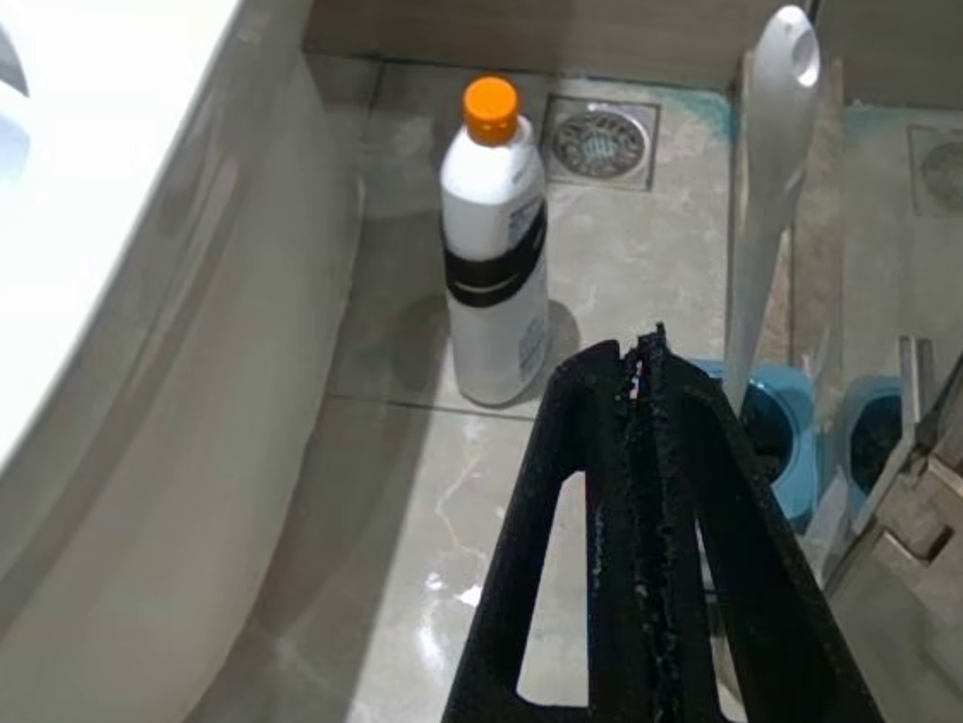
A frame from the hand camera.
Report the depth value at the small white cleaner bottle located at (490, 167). ~64.1 cm
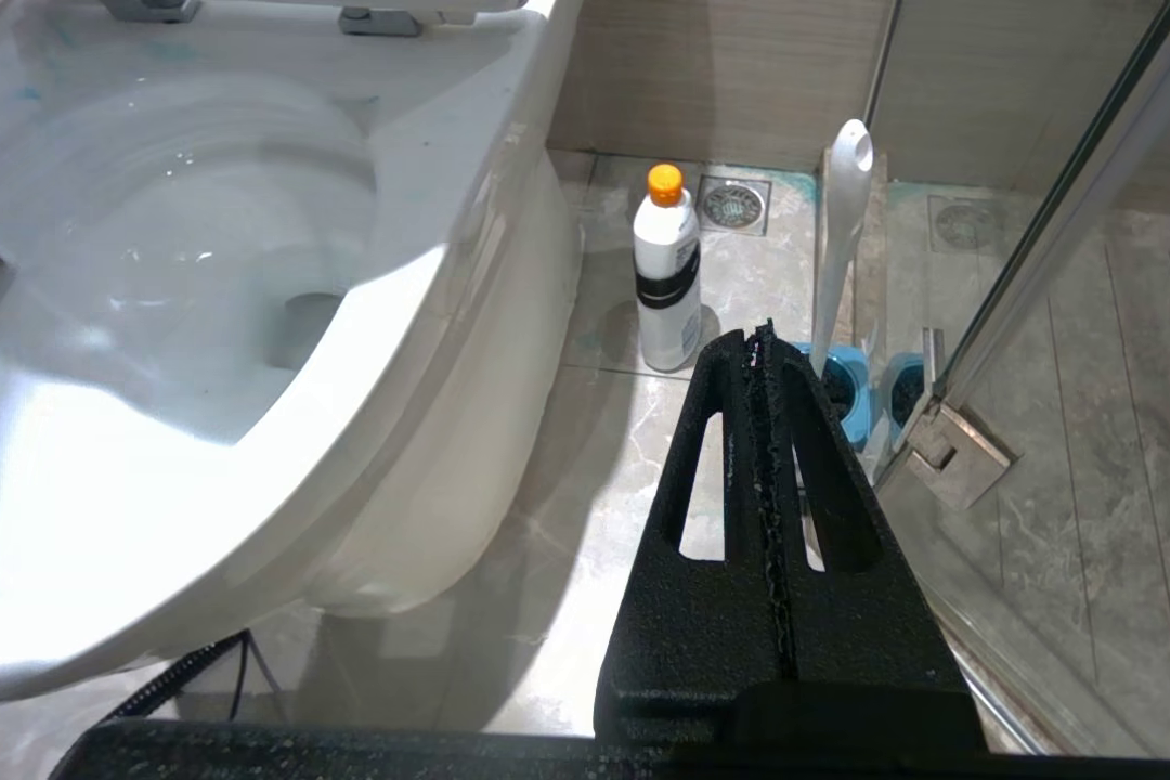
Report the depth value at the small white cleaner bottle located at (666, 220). ~64.3 cm
